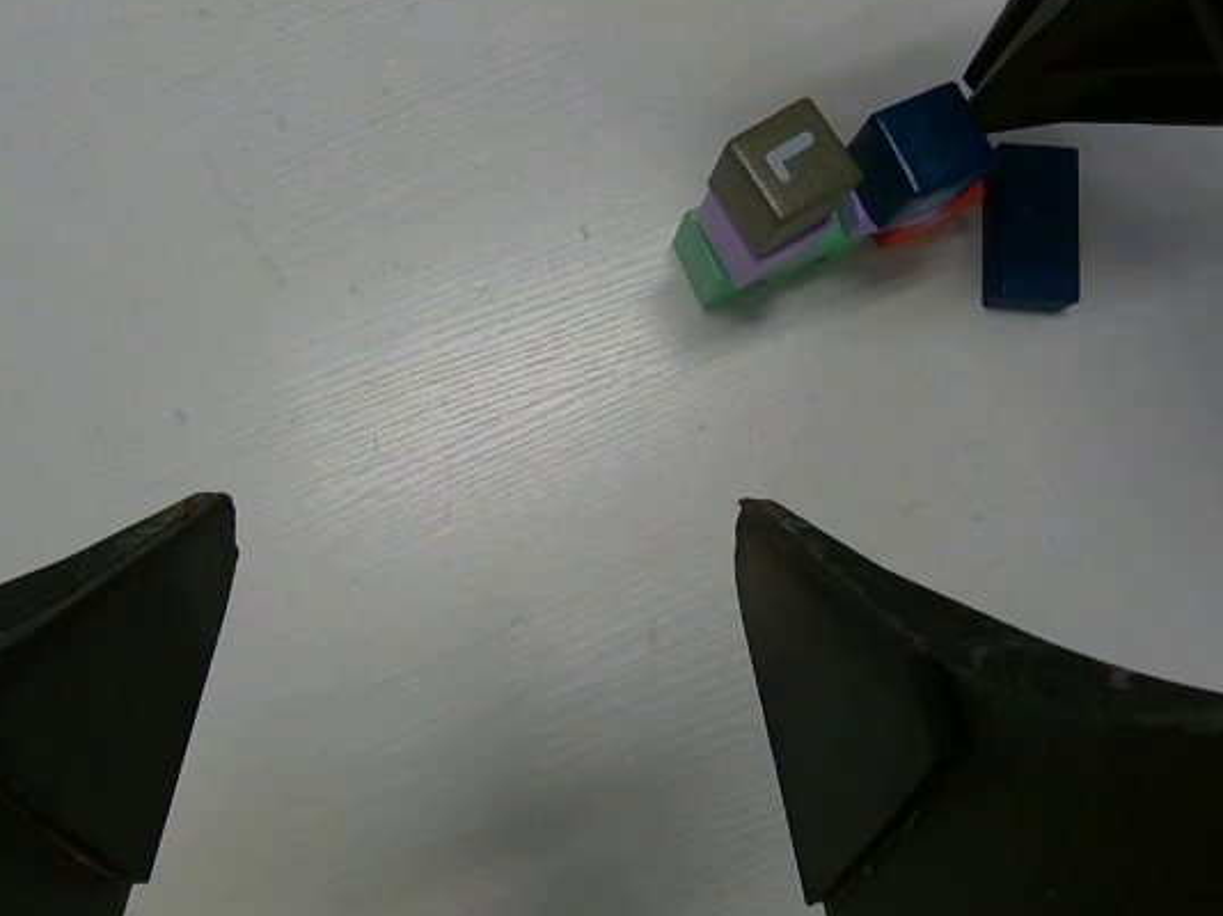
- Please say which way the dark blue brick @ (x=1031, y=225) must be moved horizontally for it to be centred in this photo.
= left
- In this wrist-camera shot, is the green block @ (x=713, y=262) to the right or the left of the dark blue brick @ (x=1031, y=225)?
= left
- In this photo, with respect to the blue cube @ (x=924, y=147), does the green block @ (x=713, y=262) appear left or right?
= left
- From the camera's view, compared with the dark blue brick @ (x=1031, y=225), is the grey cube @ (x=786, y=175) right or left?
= left
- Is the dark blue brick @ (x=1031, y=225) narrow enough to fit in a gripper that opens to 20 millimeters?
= no
